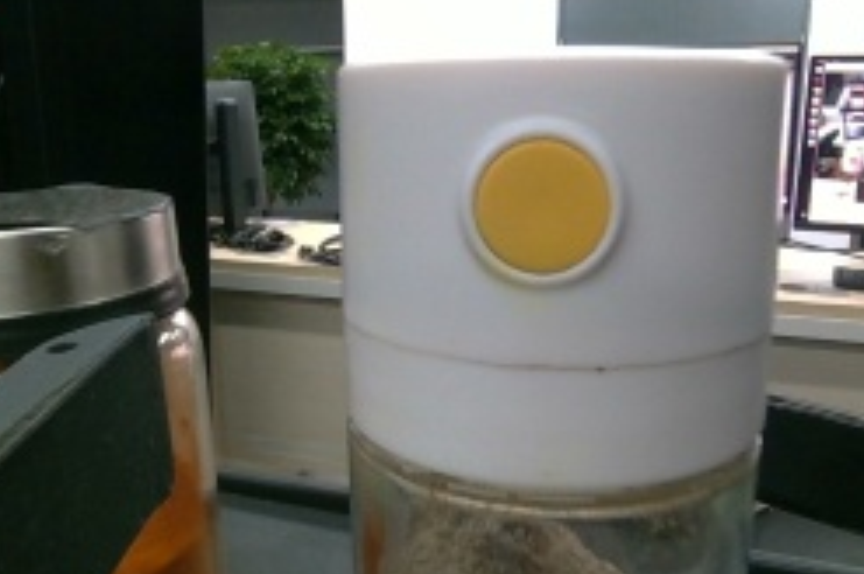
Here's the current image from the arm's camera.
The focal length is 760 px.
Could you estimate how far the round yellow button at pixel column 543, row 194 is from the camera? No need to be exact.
Looks like 9 cm.
